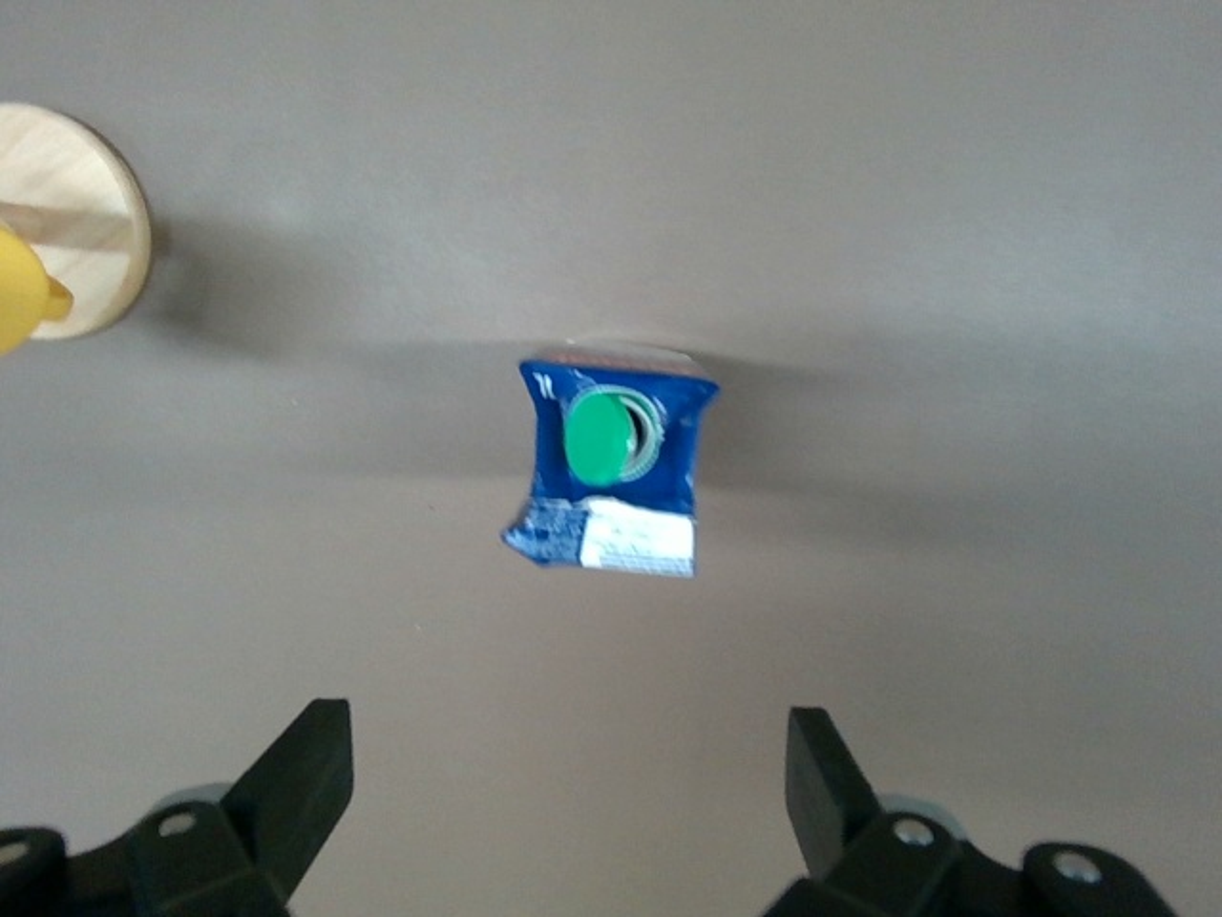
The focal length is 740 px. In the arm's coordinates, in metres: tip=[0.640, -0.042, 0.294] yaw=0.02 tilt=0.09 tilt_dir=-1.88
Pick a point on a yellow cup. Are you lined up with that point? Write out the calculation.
Yellow cup: pixel (35, 297)
Where the gripper would land: (613, 485)
Gap right in the image ≈ -0.247 m
Gap up in the image ≈ 0.112 m
Image right, in the arm's axes = (cos(yaw), sin(yaw)) = (cos(0.02), sin(0.02)) = (1.000, 0.020)
Image up, in the arm's axes = (-sin(yaw), cos(yaw)) = (-0.020, 1.000)
Move = gap right × image right + gap up × image up = -0.247 × (1.000, 0.020) + 0.112 × (-0.020, 1.000) = (-0.249, 0.107) m
Target = tip + move = (0.640, -0.042) + (-0.249, 0.107) = (0.391, 0.065) m
Length of the move = √((-0.249)² + 0.107²) = 0.271 m
Lined up (within 0.02 m)? 0.271 ≥ 0.02, so no
